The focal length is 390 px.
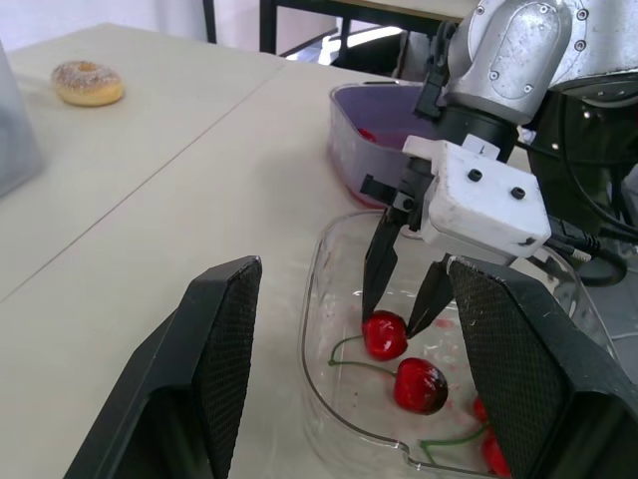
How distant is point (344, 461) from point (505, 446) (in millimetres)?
160

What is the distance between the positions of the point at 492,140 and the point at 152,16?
1061 millimetres

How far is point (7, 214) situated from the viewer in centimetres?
33.5

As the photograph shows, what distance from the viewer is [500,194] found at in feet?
0.517

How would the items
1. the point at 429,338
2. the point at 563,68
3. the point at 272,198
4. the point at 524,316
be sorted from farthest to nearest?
1. the point at 272,198
2. the point at 429,338
3. the point at 563,68
4. the point at 524,316

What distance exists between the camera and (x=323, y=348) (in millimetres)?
260

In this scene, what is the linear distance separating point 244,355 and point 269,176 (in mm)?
344

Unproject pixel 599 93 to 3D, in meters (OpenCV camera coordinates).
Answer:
(0.149, -0.078, 0.208)

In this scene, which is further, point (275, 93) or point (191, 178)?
point (275, 93)

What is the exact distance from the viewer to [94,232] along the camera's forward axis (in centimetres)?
32.8

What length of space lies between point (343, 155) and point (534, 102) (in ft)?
0.666

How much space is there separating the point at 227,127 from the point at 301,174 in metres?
0.135

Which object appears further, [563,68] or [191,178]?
[191,178]

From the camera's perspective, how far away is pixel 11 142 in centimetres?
34.6

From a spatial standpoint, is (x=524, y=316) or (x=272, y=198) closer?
(x=524, y=316)

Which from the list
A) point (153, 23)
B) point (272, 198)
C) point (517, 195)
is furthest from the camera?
point (153, 23)

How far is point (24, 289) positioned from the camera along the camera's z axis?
27.7 centimetres

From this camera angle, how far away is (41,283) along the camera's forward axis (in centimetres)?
28.3

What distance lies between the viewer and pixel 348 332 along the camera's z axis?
0.272 meters

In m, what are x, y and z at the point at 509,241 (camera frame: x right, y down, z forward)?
(0.072, 0.001, 0.150)

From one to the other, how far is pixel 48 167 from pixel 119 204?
0.101 m

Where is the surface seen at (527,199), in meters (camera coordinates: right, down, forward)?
(0.084, -0.016, 0.159)

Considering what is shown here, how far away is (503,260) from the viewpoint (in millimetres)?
158
